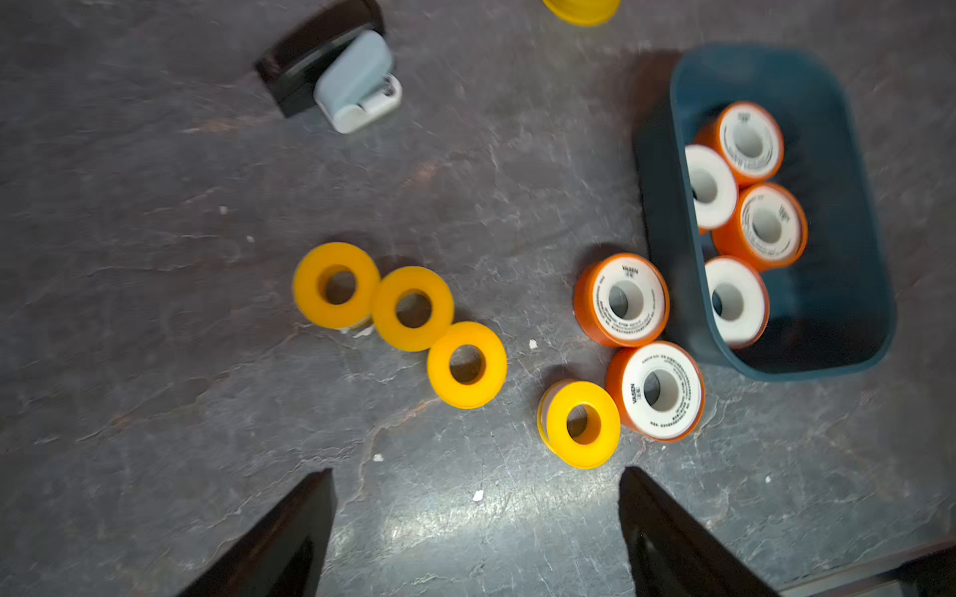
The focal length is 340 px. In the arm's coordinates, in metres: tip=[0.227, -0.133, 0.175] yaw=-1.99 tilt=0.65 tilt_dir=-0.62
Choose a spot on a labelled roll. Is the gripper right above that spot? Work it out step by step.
Labelled roll: at (665, 419)
Where the gripper would land: (441, 403)
Gap right in the image ≈ 0.172 m
Gap up in the image ≈ -0.012 m
Image right, in the arm's axes = (cos(yaw), sin(yaw)) = (cos(-1.99), sin(-1.99)) = (-0.407, -0.913)
Image up, in the arm's axes = (-sin(yaw), cos(yaw)) = (0.913, -0.407)
Move = gap right × image right + gap up × image up = 0.172 × (-0.407, -0.913) + (-0.012) × (0.913, -0.407) = (-0.081, -0.152) m
Target = tip + move = (0.227, -0.133) + (-0.081, -0.152) = (0.146, -0.285) m
Length of the move = √((-0.081)² + (-0.152)²) = 0.172 m
Lined up (within 0.02 m)? 0.172 ≥ 0.02, so no
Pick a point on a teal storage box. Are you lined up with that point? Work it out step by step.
Teal storage box: at (831, 326)
Where the gripper would land: (441, 403)
Gap right in the image ≈ 0.331 m
Gap up in the image ≈ 0.056 m
Image right, in the arm's axes = (cos(yaw), sin(yaw)) = (cos(-1.99), sin(-1.99)) = (-0.407, -0.913)
Image up, in the arm's axes = (-sin(yaw), cos(yaw)) = (0.913, -0.407)
Move = gap right × image right + gap up × image up = 0.331 × (-0.407, -0.913) + 0.056 × (0.913, -0.407) = (-0.084, -0.325) m
Target = tip + move = (0.227, -0.133) + (-0.084, -0.325) = (0.143, -0.458) m
Length of the move = √((-0.084)² + (-0.325)²) = 0.336 m
Lined up (within 0.02 m)? 0.336 ≥ 0.02, so no
